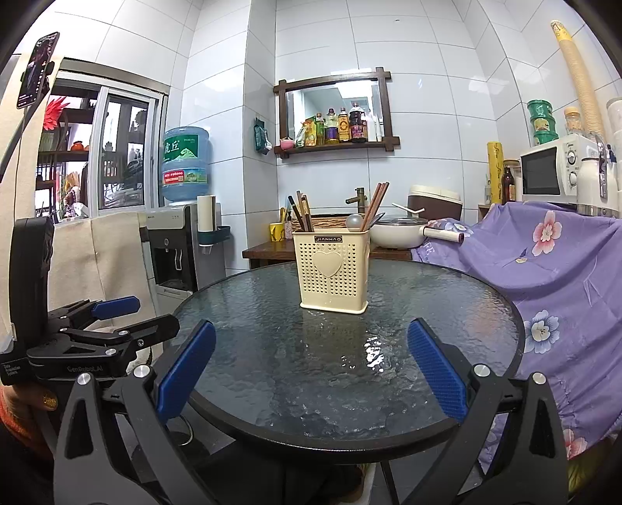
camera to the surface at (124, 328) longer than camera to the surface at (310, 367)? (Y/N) N
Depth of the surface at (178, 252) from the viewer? 104.3 cm
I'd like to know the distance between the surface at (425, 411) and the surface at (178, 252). 116.1 cm
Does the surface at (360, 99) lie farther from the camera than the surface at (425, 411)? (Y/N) Y
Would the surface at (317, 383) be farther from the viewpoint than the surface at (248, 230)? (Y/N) N
